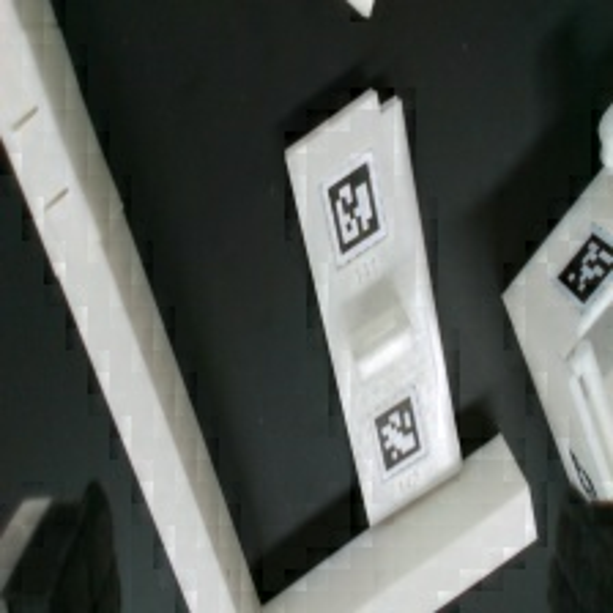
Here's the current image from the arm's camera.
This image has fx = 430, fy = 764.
Prompt: As seen in the photo, which lies farther from the camera: the shorter white bar at x=411, y=548 or the long white bar at x=105, y=288?
Response: The shorter white bar.

Prompt: Nearer to camera: the spot at pixel x=42, y=477, or the spot at pixel x=269, y=69?
Response: The spot at pixel x=269, y=69.

Prompt: Along the viewing direction, how far away is the spot at pixel x=381, y=277?
Response: 8.3 in.

Prompt: How far would I have to move to get from the shorter white bar at x=411, y=548 to the spot at pixel x=187, y=357 in a straight line?
Response: 5.2 in.

Prompt: Going by depth from the camera, is the spot at pixel x=187, y=357 the nearer one relative to the spot at pixel x=17, y=39? Answer yes or no.
Response: No.

Prompt: how far away is the spot at pixel x=469, y=138 from the camera in this shot
Response: 8.4 in.

Prompt: In three-dimensional space, how far apart are the long white bar at x=105, y=288 and the spot at pixel x=469, y=138?
Response: 6.8 in.

Prompt: Now find how far the spot at pixel x=17, y=39 is from the spot at pixel x=42, y=477.
Response: 5.3 in.

